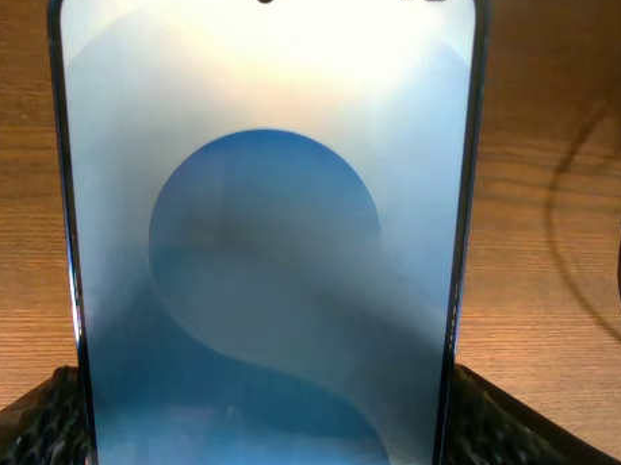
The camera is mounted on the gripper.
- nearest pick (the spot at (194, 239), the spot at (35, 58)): The spot at (194, 239).
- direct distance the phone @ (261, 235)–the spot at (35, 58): 17 cm.
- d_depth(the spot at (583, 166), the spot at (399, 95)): 19 cm.
